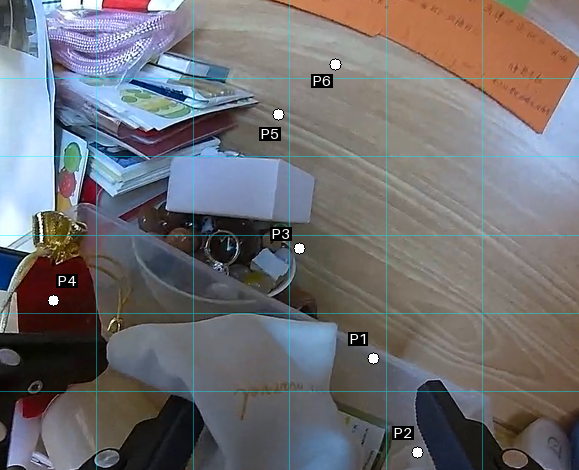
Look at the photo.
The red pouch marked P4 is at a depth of 12.6 cm.
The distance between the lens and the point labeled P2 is 18.1 cm.
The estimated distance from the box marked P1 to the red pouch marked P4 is 15.2 cm.
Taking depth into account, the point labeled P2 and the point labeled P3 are 16.9 cm apart.
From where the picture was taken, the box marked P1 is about 16.7 cm away.
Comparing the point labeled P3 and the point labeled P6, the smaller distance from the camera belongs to the point labeled P6.
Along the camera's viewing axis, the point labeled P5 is 24.7 cm out.
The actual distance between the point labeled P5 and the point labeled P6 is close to 5.4 cm.
